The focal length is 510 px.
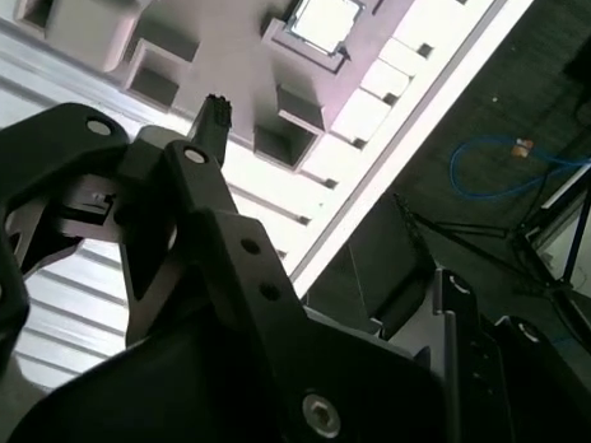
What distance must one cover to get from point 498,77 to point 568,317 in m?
0.573

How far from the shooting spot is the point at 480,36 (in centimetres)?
33.6

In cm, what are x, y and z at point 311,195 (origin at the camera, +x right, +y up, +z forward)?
(1.2, 2.1, 40.3)

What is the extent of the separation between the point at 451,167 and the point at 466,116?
14.7cm

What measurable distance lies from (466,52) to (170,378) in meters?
0.334

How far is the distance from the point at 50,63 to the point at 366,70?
216 millimetres

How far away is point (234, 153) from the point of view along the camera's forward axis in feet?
1.243

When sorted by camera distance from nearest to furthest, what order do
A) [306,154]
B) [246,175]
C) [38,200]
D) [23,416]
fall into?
[23,416] → [38,200] → [306,154] → [246,175]

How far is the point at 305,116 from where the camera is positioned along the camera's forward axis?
12.76 inches

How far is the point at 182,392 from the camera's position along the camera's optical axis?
67mm

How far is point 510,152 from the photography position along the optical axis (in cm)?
134.5

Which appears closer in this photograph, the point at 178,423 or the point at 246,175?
the point at 178,423

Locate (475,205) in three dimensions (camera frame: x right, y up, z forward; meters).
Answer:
(0.503, 0.046, 1.441)

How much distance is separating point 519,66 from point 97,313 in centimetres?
113.3

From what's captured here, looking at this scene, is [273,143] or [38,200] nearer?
[38,200]

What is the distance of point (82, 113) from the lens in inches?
4.03

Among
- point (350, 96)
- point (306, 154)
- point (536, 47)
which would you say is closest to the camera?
point (306, 154)

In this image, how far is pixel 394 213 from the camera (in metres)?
0.149

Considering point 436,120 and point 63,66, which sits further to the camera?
point 436,120

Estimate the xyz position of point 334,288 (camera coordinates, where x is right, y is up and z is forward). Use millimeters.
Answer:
(119, -206, 1584)

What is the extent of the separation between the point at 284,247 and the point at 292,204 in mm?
43

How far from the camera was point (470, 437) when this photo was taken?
3.01 inches

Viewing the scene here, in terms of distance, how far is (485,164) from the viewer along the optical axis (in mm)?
1366
